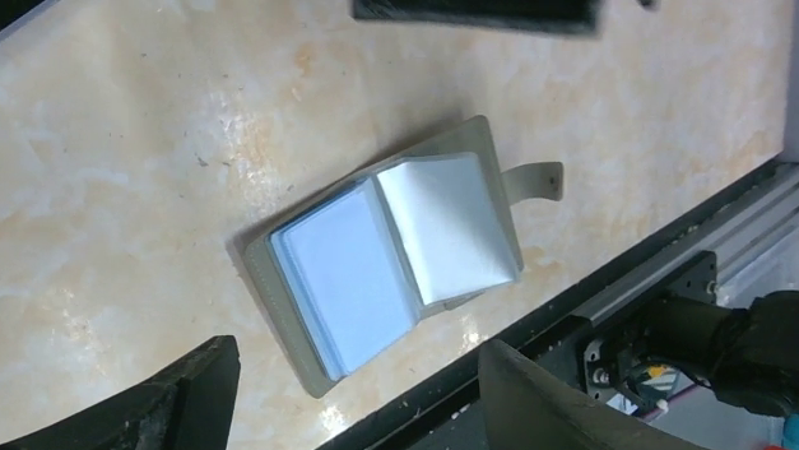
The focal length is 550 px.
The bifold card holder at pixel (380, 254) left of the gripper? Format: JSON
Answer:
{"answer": false}
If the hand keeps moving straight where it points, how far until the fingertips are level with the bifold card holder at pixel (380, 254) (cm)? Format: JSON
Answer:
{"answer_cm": 13}
